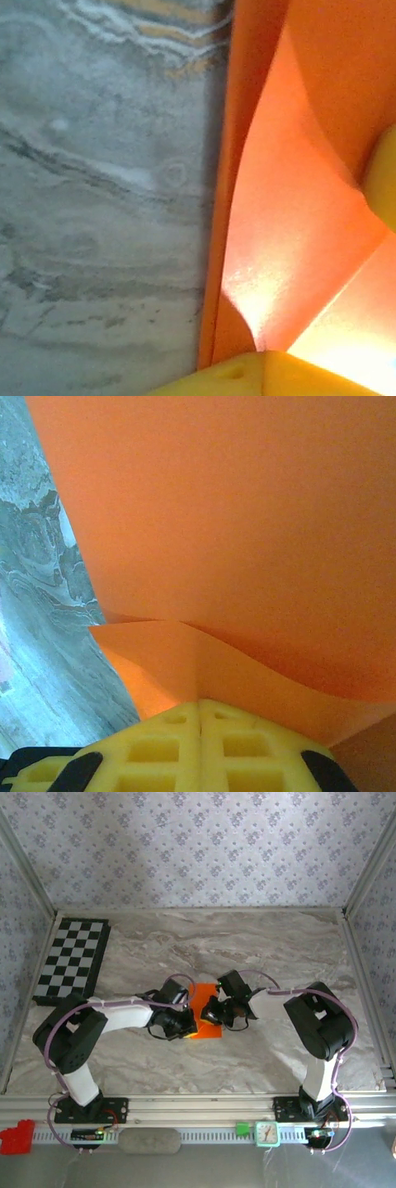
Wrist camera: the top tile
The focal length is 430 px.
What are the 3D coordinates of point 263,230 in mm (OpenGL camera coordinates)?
(12, -6, -74)

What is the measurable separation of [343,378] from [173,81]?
0.057 meters

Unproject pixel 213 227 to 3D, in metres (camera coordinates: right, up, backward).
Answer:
(0.003, -0.005, -0.070)

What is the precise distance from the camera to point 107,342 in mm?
70

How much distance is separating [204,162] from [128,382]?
4.2 cm

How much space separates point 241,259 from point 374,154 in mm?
32

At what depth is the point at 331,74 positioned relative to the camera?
0.219ft

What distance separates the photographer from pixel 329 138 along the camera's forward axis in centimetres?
7.2

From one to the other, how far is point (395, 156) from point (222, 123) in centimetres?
3.3

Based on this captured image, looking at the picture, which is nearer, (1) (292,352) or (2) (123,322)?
(2) (123,322)

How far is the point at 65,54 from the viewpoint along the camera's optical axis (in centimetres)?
5.1

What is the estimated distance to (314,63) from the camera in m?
0.065

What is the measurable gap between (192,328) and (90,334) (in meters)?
0.018

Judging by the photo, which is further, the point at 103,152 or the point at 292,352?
the point at 292,352

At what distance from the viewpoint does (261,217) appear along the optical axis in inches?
2.86

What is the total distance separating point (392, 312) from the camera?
0.108 metres

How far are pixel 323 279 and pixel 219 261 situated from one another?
0.028 metres

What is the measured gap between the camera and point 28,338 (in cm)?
6.3

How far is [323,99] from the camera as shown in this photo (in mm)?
68

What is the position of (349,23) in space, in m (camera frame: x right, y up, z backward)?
(0.024, 0.027, -0.064)
